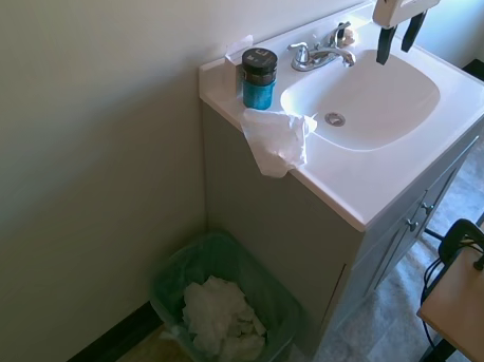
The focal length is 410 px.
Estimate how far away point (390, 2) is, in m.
0.700
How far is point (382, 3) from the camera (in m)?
0.710
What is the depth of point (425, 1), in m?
0.784
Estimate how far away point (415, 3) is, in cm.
75.8
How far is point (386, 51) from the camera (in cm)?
80.0
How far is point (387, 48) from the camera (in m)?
0.794
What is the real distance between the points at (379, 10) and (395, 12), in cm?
2.8
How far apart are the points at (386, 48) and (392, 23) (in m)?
0.070
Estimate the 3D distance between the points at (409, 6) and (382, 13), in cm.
6.6
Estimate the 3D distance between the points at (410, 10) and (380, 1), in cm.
7.7
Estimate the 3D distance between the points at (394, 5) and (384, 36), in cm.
8.8
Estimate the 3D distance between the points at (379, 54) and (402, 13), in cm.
10.2
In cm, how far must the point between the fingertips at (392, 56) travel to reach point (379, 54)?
5.4
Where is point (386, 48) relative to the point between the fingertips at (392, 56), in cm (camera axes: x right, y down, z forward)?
-2.6, -0.5, -6.3
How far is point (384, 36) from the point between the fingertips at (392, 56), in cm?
8.6
